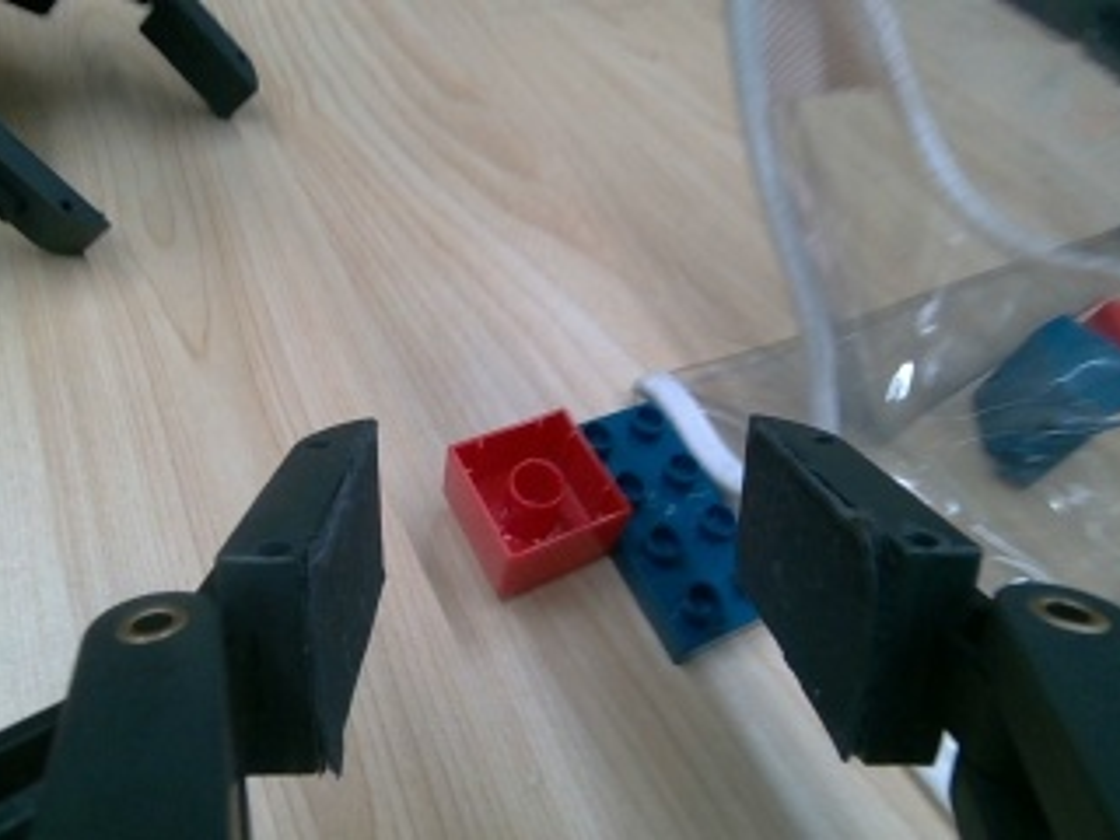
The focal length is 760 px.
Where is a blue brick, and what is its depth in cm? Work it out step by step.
Location: (677, 533)
Endpoints: (607, 415), (727, 632)
Apparent size = √((727 − 607)² + (632 − 415)²) = 248 px
Real size ≈ 6.1 cm
Distance = focal length × real size / apparent size = 760 × 6.1 / 248 = 18.7 cm
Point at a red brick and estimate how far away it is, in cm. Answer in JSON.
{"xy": [540, 502], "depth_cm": 18.2}
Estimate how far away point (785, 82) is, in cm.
14.3
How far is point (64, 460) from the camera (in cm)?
18.6
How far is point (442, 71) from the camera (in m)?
0.318
